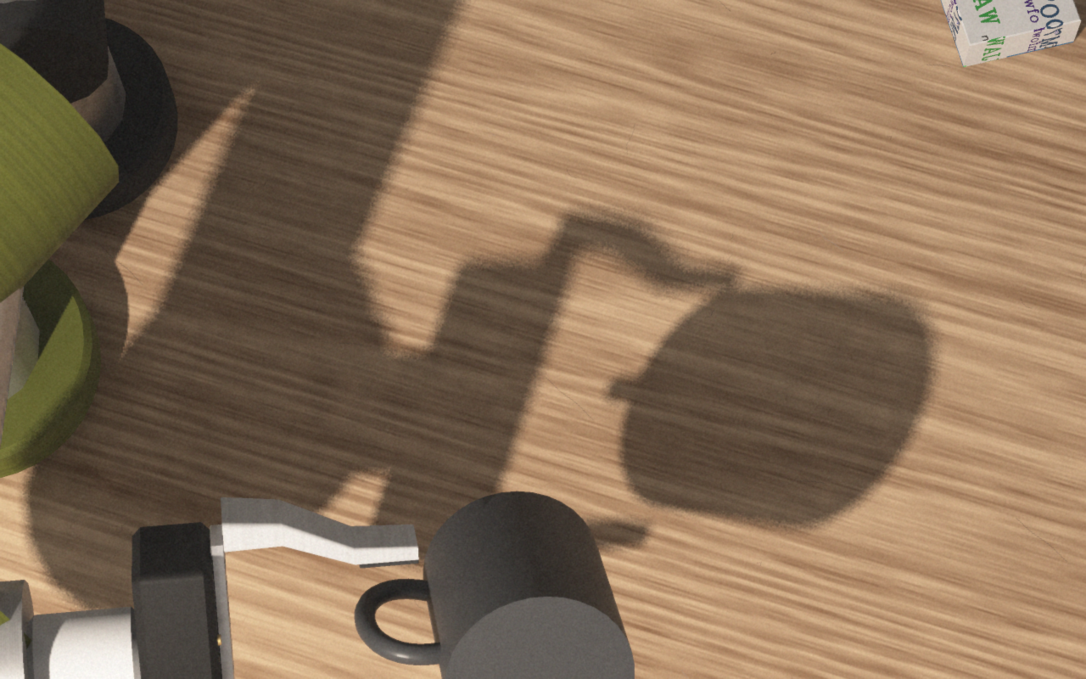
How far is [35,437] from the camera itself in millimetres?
1390

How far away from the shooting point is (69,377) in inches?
55.14

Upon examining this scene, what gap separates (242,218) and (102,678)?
0.40m

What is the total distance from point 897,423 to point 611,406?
0.530ft

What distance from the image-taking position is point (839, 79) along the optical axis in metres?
1.50

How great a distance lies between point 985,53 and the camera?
148.7 centimetres

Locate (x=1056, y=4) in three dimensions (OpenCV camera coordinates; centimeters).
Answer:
(30.3, -19.7, 148.2)

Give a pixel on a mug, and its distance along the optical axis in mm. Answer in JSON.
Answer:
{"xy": [509, 597], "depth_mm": 1124}

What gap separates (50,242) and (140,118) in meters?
0.38

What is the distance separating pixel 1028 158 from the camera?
1476 mm

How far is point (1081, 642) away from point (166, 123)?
59.6 centimetres

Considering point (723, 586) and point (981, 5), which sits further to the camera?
point (981, 5)

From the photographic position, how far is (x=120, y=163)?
1.45 metres

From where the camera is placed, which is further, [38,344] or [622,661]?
[38,344]

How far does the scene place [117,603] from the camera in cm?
138.8

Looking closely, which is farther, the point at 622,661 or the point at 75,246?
the point at 75,246

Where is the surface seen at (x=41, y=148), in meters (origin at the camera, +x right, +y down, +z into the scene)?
(-0.212, -0.081, 1.062)

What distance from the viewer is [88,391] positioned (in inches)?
55.74
